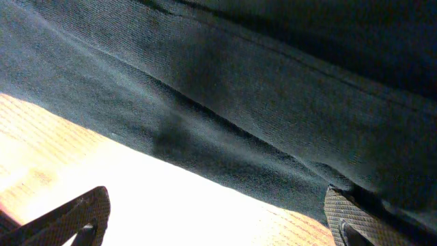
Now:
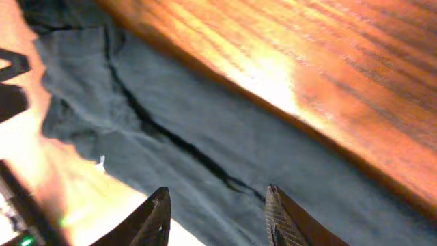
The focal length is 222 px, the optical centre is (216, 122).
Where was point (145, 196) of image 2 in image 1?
[46, 108]
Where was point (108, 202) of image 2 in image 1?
[9, 139]
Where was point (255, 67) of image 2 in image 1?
out of view
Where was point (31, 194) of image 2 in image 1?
out of view
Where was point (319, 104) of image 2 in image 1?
out of view
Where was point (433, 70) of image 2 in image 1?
out of view
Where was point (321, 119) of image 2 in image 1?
out of view
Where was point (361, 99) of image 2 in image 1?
out of view
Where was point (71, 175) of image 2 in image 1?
out of view
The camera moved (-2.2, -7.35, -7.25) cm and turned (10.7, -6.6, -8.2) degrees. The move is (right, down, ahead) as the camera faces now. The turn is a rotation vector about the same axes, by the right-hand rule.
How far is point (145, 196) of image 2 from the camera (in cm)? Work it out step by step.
In image 1: (46, 108)
Lens distortion: small
Corrected for the turn = (46, 108) rotated by (-10.7, 6.6, 8.2) degrees = (84, 128)
Parallax in y = 128 - 196 = -68 px
Pixels from centre = 128 - 122 = 6 px
Depth = (focal length × move down - pixels from centre × move ahead) / parallax = (222 × (-7.35) - 6 × (-7.25)) / (-68) = (-1631.7 - (-43.5)) / (-68) = -1588.2 / (-68) = 23.4 cm
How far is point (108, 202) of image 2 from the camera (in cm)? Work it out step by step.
In image 1: (9, 139)
Lens distortion: small
Corrected for the turn = (9, 139) rotated by (-10.7, 6.6, 8.2) degrees = (46, 152)
Parallax in x = 46 - 108 = -62 px
Pixels from centre = 46 - 216 = -170 px
Depth = (focal length × move right - pixels from centre × move ahead) / parallax = (222 × (-2.2) - (-170) × (-7.25)) / (-62) = (-488.4 - 1232.5) / (-62) = -1720.9 / (-62) = 27.8 cm
